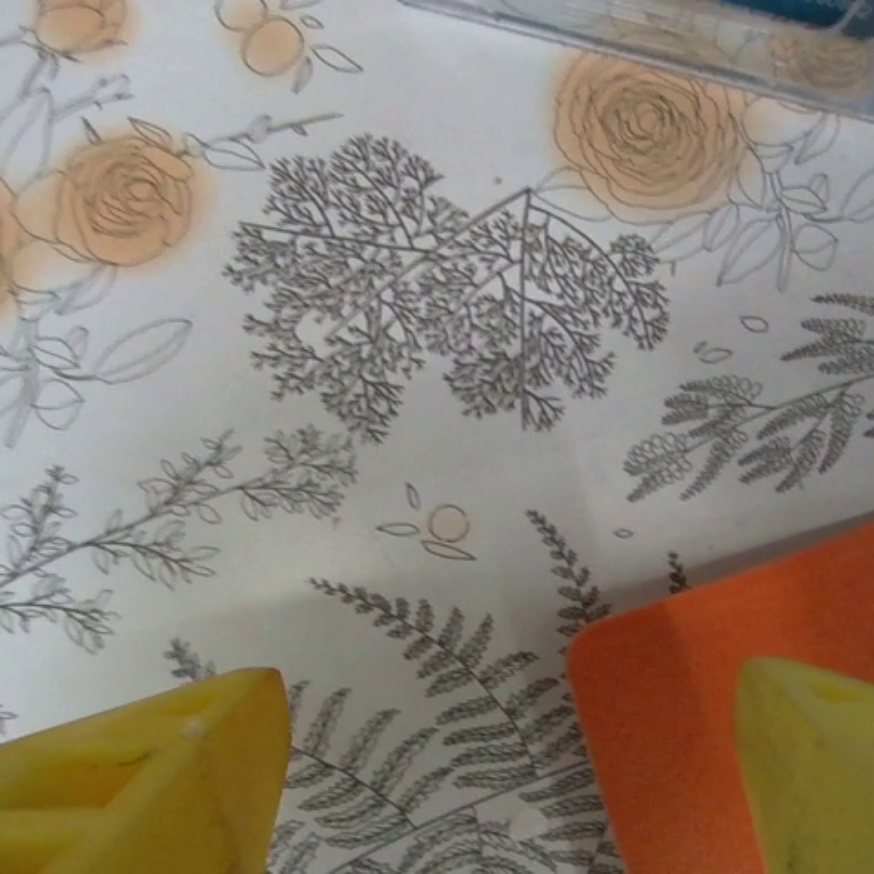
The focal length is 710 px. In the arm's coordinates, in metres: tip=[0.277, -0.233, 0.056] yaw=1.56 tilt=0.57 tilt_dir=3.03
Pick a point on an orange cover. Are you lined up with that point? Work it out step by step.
Orange cover: pixel (845, 605)
Spot straight below the gripper: (497, 644)
Gap right in the image ≈ 0.065 m
Gap up in the image ≈ 0.007 m
Image right, in the arm's axes = (cos(yaw), sin(yaw)) = (cos(1.56), sin(1.56)) = (0.011, 1.000)
Image up, in the arm's axes = (-sin(yaw), cos(yaw)) = (-1.000, 0.011)
Move = gap right × image right + gap up × image up = 0.065 × (0.011, 1.000) + 0.007 × (-1.000, 0.011) = (-0.006, 0.065) m
Target = tip + move = (0.277, -0.233) + (-0.006, 0.065) = (0.271, -0.168) m
Length of the move = √((-0.006)² + 0.065²) = 0.065 m
Lined up (within 0.02 m)? 0.065 ≥ 0.02, so no
